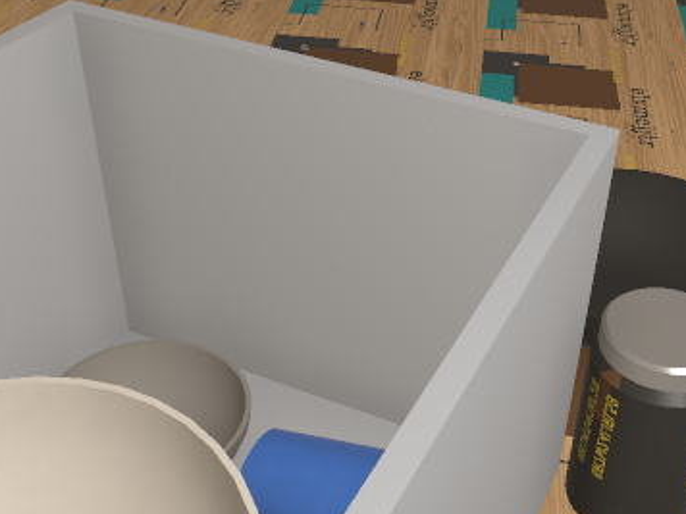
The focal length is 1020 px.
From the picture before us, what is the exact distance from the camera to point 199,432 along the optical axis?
0.38m

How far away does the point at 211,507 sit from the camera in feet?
1.25

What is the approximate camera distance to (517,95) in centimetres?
94.8

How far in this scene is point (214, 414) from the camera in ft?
1.94

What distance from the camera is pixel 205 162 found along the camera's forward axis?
0.56 m

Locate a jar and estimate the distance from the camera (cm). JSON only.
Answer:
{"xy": [650, 412], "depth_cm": 46.9}

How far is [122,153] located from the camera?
22.99 inches

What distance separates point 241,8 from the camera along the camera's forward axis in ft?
3.63

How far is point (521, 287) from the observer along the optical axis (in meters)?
0.35
